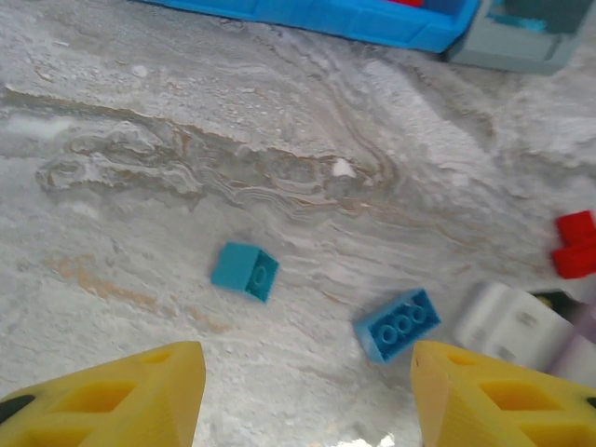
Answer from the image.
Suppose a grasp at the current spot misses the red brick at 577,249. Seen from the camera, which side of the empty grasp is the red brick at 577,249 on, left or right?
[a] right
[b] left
[a]
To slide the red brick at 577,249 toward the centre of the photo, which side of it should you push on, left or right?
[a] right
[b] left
[a]
